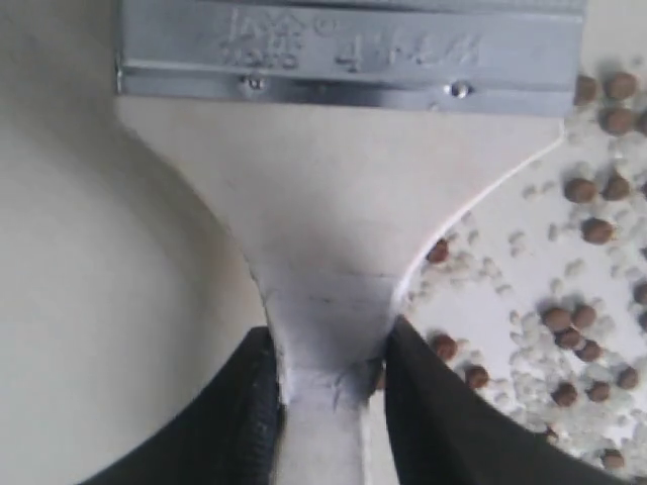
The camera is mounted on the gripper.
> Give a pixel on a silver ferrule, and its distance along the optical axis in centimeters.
(350, 50), 10 centimetres
